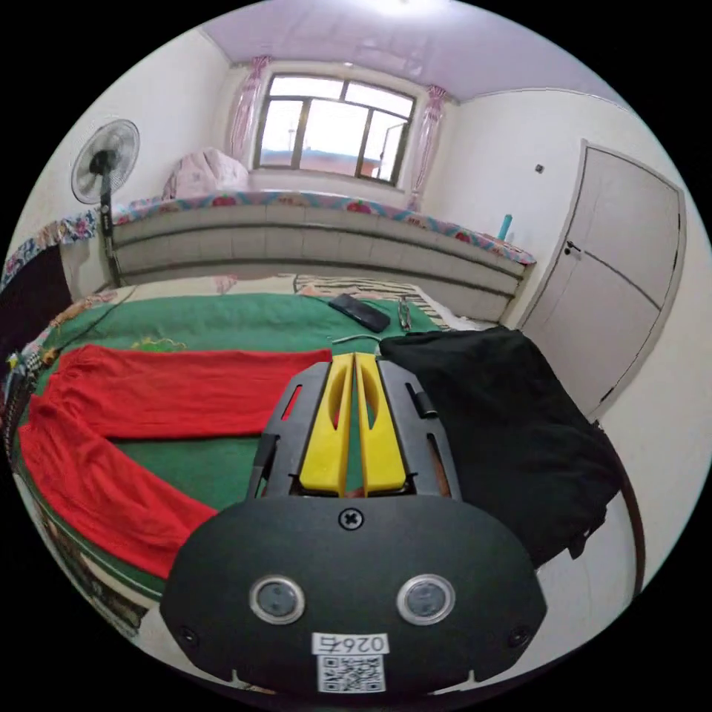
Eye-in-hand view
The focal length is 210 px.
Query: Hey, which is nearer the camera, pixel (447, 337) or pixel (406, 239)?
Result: Pixel (447, 337).
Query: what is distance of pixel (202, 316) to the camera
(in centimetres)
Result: About 51.4 cm.
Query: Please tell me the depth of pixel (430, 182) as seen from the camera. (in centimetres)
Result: About 248.1 cm.
